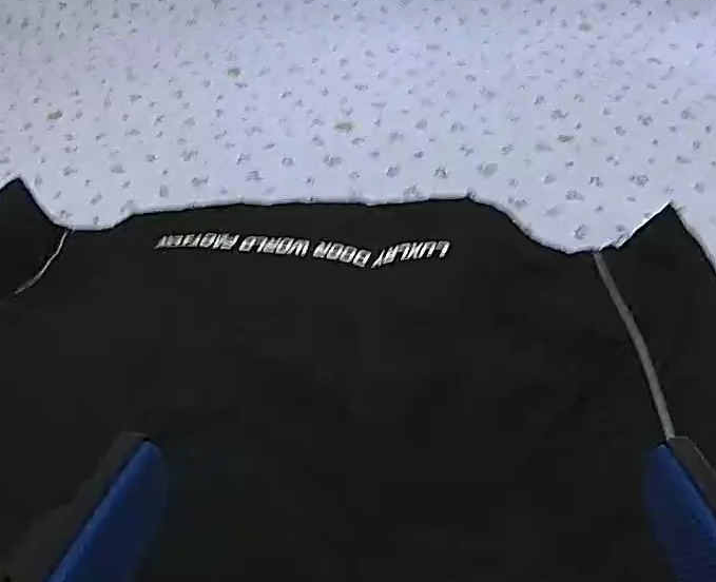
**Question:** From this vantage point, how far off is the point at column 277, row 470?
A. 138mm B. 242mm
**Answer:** B

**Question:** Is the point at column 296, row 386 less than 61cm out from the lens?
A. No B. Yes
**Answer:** B

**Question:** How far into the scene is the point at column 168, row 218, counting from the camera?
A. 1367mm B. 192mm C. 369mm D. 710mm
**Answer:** C

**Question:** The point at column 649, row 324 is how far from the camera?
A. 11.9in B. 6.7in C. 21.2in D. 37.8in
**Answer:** A

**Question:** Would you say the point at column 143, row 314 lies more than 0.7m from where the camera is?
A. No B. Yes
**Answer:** A

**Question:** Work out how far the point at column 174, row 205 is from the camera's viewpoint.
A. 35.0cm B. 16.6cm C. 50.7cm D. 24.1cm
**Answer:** C

